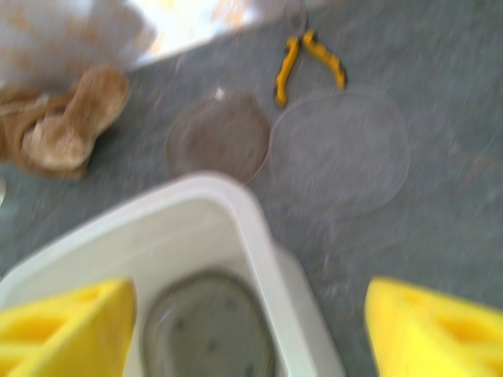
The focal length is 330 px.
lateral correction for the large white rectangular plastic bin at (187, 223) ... 4.9 cm left
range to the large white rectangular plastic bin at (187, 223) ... 25.9 cm
